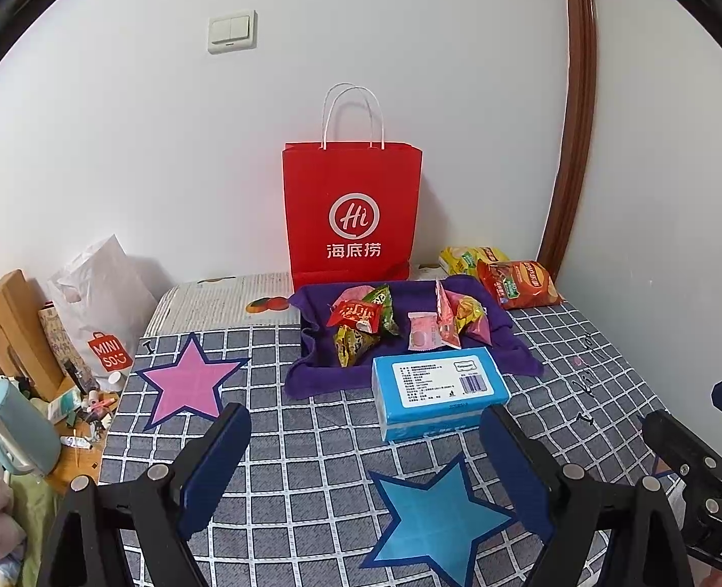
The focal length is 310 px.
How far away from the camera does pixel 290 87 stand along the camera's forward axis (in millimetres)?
465

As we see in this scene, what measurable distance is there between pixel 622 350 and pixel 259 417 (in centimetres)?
79.6

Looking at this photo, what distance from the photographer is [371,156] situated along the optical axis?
45.8cm

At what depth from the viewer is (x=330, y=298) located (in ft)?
1.772

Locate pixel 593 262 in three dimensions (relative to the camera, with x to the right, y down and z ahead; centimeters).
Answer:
(60.4, -9.7, 64.3)

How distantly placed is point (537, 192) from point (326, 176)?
0.572m

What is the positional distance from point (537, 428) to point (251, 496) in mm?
363

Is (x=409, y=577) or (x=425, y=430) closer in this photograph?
(x=409, y=577)

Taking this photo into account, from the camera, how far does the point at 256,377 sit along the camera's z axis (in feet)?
1.330

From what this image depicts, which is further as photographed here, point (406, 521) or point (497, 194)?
point (497, 194)

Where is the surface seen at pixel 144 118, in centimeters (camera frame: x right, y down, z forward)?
(-40.6, -34.3, 41.5)

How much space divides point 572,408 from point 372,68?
0.666 metres

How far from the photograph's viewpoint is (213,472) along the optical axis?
0.073m

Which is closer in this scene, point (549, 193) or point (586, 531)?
point (586, 531)

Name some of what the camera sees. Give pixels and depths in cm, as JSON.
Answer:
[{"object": "red paper shopping bag", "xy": [351, 213], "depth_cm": 50.6}, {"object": "purple cloth", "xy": [320, 370], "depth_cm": 37.8}]

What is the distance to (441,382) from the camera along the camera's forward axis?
0.339 metres

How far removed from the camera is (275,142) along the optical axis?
52.0cm

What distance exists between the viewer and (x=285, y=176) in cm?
45.1
